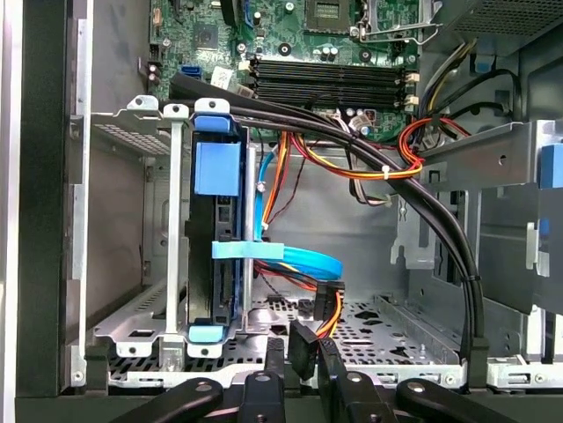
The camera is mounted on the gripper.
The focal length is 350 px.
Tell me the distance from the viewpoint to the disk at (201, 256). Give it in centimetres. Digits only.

17.9

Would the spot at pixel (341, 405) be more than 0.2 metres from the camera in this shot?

No.

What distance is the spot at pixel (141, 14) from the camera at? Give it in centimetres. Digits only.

29.1

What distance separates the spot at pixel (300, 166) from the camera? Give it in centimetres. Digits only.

33.6

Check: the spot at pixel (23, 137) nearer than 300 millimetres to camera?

Yes.

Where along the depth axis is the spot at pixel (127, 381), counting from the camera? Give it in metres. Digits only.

0.163

